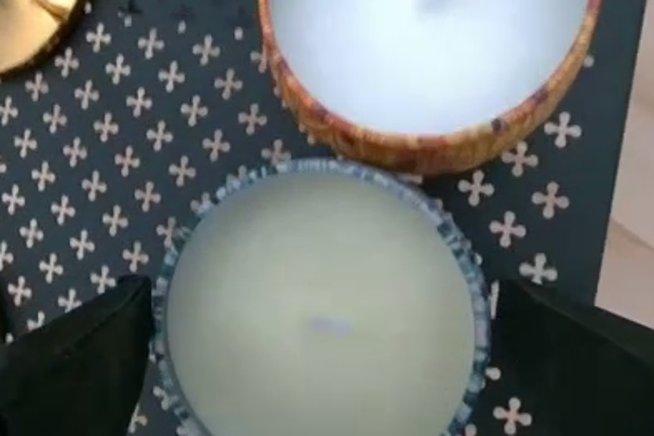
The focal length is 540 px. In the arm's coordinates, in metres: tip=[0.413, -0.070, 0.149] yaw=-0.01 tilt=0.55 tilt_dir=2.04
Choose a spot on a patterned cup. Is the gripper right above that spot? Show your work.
Patterned cup: pixel (318, 322)
Spot straight below the gripper: (332, 306)
Error right in the picture ≈ 0.000 m
Error up in the picture ≈ -0.002 m
Picture right, in the arm's axes = (cos(yaw), sin(yaw)) = (cos(-0.01), sin(-0.01)) = (1.000, -0.010)
Picture up, in the arm's axes = (-sin(yaw), cos(yaw)) = (0.010, 1.000)
Move = error right · picture right + error up · picture up = 0.000 · (1.000, -0.010) + (-0.002) · (0.010, 1.000) = (0.000, -0.002) m
Target = tip + move = (0.413, -0.070) + (0.000, -0.002) = (0.413, -0.072) m
Distance to move = √(0.000² + (-0.002)²) = 0.002 m
Lined up (within 0.02 m)? 0.002 < 0.02, so yes
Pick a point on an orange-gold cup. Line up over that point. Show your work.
Orange-gold cup: pixel (428, 22)
Spot straight below the gripper: (332, 306)
Error right in the picture ≈ 0.022 m
Error up in the picture ≈ 0.049 m
Picture right, in the arm's axes = (cos(yaw), sin(yaw)) = (cos(-0.01), sin(-0.01)) = (1.000, -0.010)
Picture up, in the arm's axes = (-sin(yaw), cos(yaw)) = (0.010, 1.000)
Move = error right · picture right + error up · picture up = 0.022 · (1.000, -0.010) + 0.049 · (0.010, 1.000) = (0.022, 0.049) m
Target = tip + move = (0.413, -0.070) + (0.022, 0.049) = (0.435, -0.021) m
Distance to move = √(0.022² + 0.049²) = 0.054 m
Already lined up (within 0.02 m)? 0.054 ≥ 0.02, so no
